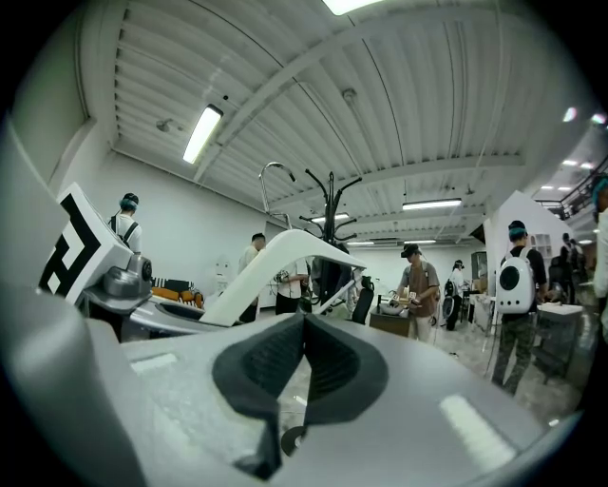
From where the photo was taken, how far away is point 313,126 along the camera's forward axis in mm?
1575

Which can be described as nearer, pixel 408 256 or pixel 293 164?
pixel 408 256

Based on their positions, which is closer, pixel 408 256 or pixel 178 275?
pixel 408 256

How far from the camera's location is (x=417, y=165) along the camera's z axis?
1.759 meters

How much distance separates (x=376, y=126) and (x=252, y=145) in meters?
1.801

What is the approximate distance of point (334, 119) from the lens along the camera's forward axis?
1.427 meters

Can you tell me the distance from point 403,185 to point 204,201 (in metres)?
4.265

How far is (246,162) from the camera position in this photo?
2313 mm

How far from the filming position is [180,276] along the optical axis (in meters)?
2.367

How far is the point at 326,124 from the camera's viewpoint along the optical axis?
4.960ft

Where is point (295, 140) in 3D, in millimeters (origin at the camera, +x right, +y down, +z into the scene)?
(-137, -1480, 1821)

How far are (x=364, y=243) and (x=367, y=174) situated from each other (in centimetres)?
313.3

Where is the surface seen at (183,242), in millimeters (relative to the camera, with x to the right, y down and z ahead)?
(-2540, -12, 2480)

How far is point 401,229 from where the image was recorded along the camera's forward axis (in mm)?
4274

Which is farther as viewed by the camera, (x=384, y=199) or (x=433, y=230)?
(x=433, y=230)

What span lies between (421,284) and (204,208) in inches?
162.68

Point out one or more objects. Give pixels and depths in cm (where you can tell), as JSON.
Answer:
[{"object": "coat stand", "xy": [331, 224], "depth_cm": 71.2}, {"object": "hanger", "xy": [275, 255]}]

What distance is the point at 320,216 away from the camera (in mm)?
3779
